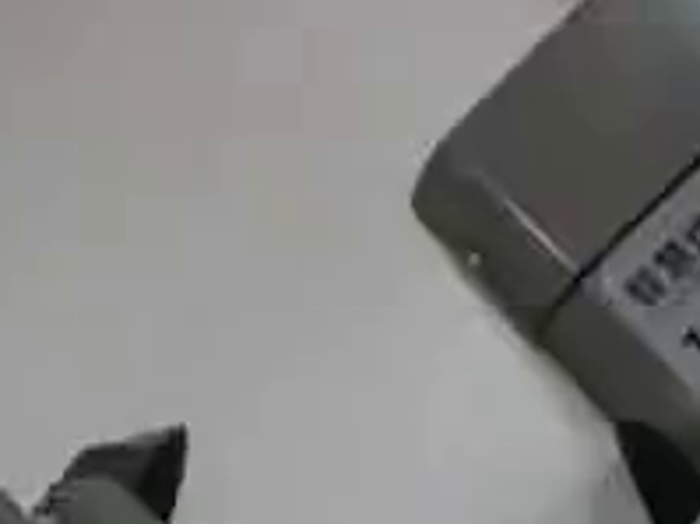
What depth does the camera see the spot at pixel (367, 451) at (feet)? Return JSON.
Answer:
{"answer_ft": 4.7}
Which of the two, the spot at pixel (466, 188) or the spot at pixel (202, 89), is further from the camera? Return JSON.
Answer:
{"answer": "spot at pixel (202, 89)"}
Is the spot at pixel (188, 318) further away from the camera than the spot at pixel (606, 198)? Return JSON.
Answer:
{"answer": true}
